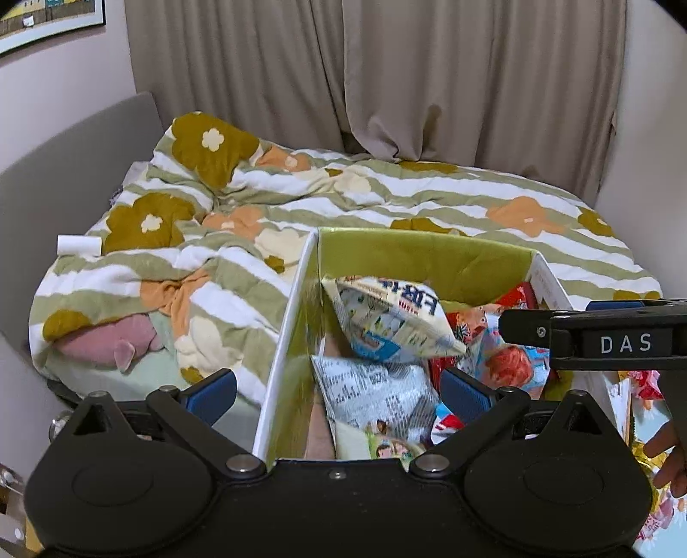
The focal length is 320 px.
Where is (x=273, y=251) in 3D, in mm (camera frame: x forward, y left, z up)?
(774, 159, 114)

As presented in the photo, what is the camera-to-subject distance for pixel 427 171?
1075mm

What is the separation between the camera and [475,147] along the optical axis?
1199 mm

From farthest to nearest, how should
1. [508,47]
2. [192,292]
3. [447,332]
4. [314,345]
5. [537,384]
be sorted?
[508,47], [192,292], [314,345], [447,332], [537,384]

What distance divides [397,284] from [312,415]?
152 millimetres

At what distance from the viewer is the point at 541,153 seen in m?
1.121

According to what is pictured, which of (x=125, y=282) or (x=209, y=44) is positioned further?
(x=209, y=44)

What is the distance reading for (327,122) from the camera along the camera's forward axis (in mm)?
1210

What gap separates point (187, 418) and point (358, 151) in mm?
1357

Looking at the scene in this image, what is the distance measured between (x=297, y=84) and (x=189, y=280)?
947 mm

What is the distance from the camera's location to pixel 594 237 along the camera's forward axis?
0.851 m

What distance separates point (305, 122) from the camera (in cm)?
123.1

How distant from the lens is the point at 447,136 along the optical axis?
1147 mm

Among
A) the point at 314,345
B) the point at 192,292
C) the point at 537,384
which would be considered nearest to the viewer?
the point at 537,384

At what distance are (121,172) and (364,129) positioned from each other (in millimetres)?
959

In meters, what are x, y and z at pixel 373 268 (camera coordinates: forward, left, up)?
(0.329, -0.036, 0.030)

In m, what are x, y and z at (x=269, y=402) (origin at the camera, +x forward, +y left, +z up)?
(0.182, 0.041, -0.063)

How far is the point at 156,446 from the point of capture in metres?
0.059

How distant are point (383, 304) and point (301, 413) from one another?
114mm

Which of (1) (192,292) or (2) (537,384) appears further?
(1) (192,292)

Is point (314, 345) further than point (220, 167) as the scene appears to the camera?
No

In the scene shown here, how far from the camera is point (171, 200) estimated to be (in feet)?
2.761

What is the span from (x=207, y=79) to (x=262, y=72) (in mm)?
249
